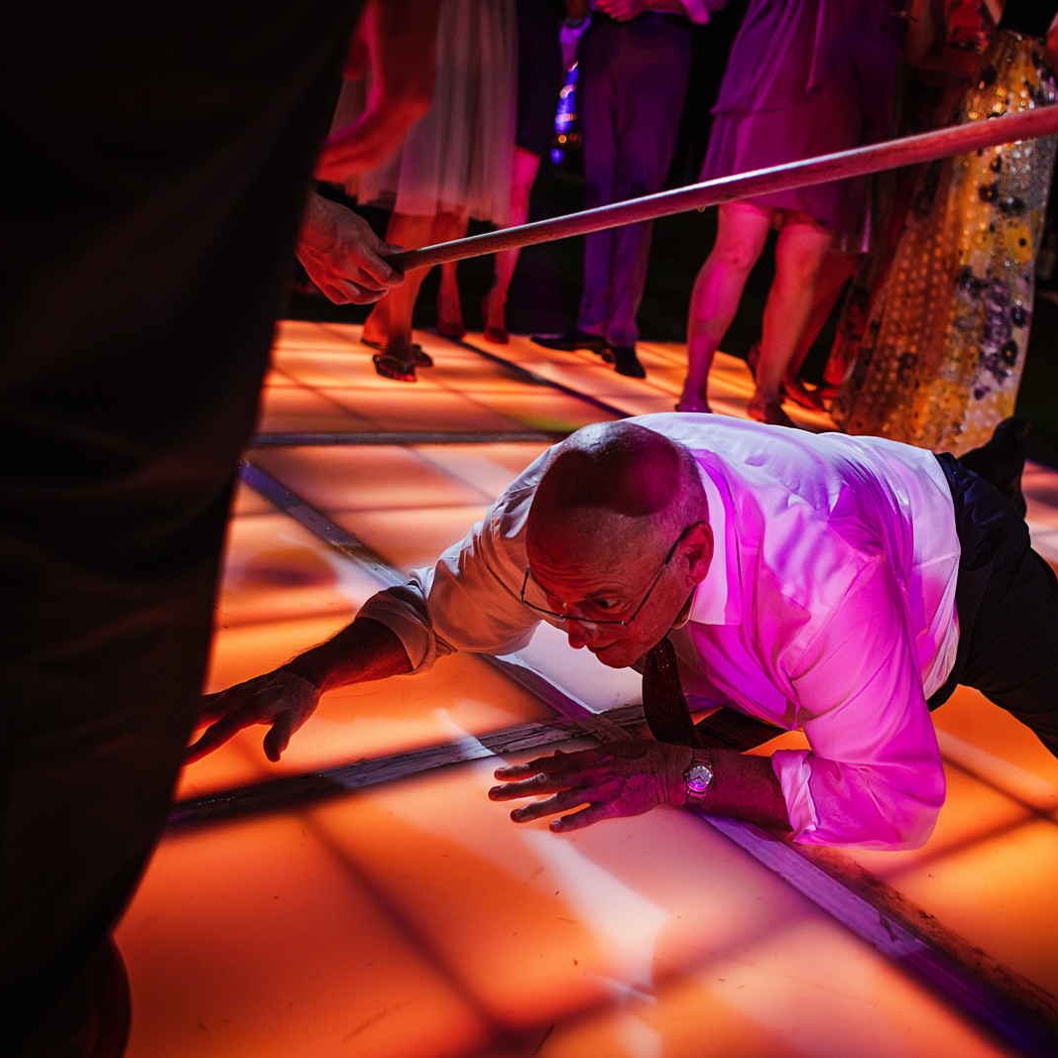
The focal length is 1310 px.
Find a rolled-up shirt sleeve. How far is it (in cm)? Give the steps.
Position in the image: (861, 729)
Opposite edges: (861, 846), (874, 560)
Size in the image = sqrt((874 - 861)^2 + (846 - 560)^2) = 286 px
Real size ≈ 28.4 cm
Distance = focal length * real size / size in the image = 1310 * 28.4 / 286 = 130.1 cm
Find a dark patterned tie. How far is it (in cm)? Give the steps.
Position in the image: (665, 698)
Opposite edges: (656, 645), (677, 745)
Size in the image = sqrt((677 - 656)^2 + (745 - 645)^2) = 102 px
Real size ≈ 11.1 cm
Distance = focal length * real size / size in the image = 1310 * 11.1 / 102 = 142.6 cm
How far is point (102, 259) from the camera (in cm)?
74.7
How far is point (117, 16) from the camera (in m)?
0.728
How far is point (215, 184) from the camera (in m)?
0.767
